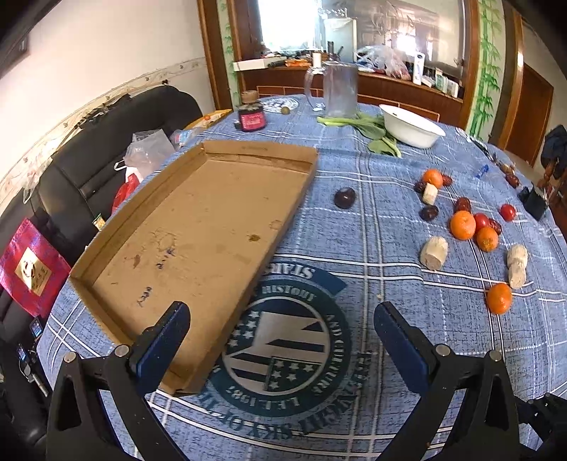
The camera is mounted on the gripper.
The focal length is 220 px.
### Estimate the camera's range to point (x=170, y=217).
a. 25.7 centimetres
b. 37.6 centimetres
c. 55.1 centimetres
a

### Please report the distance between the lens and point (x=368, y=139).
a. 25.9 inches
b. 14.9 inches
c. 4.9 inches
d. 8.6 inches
b

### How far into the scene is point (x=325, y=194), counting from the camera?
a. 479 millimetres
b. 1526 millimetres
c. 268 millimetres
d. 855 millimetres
c

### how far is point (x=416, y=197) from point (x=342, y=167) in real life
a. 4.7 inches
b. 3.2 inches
a

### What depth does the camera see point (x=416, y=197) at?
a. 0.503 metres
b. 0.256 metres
b

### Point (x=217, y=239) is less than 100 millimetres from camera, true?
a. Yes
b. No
b

